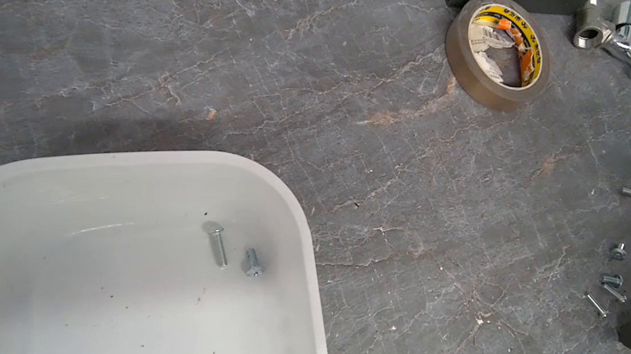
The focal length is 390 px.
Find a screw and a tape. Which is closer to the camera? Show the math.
Screw: pixel (254, 270), depth ≈ 24.2 cm
Tape: pixel (492, 24), depth ≈ 35.4 cm
Depths: 24.2 < 35.4
Closer to the camera: screw
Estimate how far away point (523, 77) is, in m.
0.355
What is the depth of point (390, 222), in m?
0.286
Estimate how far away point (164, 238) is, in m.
0.232
